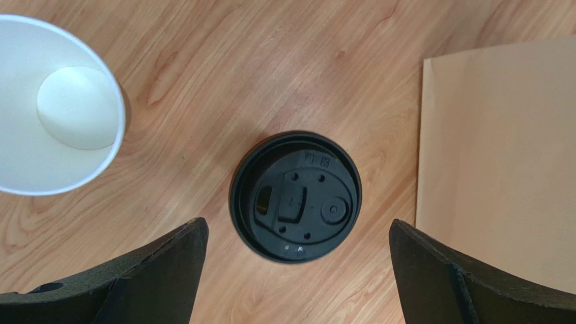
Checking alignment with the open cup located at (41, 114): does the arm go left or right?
Left!
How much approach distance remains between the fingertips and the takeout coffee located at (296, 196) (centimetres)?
The takeout coffee located at (296, 196): 4.5cm.
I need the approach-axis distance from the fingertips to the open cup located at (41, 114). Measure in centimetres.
About 11.1cm, forward only.
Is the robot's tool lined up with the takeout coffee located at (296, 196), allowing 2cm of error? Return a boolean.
False
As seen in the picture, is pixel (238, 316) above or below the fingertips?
In the picture, pixel (238, 316) is below the fingertips.
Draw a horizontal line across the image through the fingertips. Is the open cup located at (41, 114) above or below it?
The open cup located at (41, 114) appears above the fingertips in the image.
